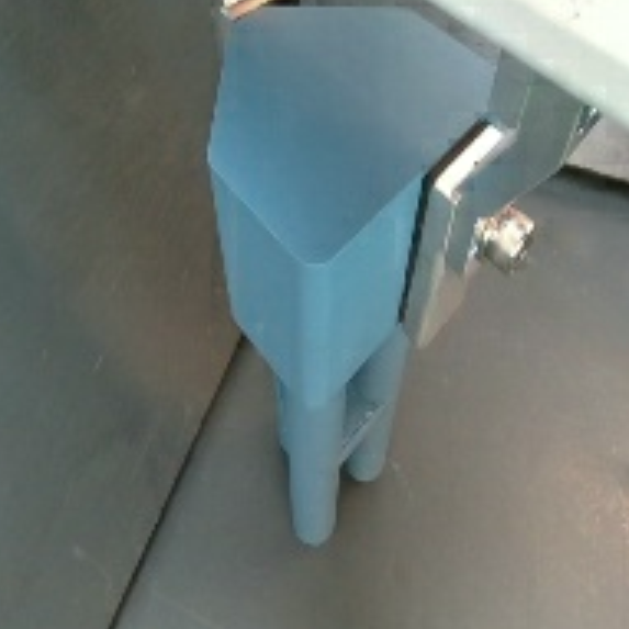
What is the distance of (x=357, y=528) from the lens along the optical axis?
22.2 centimetres

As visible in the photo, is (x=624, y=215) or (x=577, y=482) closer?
(x=577, y=482)

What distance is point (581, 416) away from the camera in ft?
0.804

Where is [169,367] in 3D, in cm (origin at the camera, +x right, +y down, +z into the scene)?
(-6.5, 1.8, 23.1)

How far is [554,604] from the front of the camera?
0.677 feet

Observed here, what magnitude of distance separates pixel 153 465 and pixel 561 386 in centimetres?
19.4

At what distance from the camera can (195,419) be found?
0.236 metres

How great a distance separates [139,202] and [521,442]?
0.194 meters

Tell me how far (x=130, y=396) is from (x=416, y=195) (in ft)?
0.473

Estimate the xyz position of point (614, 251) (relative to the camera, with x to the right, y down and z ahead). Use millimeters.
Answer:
(169, -26, 292)

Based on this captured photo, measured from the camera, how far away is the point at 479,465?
23.4 centimetres

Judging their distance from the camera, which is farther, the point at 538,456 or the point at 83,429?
the point at 538,456

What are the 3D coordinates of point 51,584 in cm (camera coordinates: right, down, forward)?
(-9.7, 7.5, 18.5)

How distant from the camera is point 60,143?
0.211 meters

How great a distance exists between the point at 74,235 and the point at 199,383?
0.073 meters

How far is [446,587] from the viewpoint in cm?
21.0

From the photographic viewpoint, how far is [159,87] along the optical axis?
248 millimetres

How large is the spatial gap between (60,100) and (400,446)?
186 millimetres

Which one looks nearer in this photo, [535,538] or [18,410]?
[18,410]

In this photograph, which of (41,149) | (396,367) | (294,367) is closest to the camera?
(294,367)

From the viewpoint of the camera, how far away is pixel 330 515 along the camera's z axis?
0.206 m

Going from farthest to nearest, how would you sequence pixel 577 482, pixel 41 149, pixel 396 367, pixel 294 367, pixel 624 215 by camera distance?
pixel 624 215 > pixel 577 482 > pixel 41 149 > pixel 396 367 > pixel 294 367

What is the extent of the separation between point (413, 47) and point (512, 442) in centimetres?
14.9
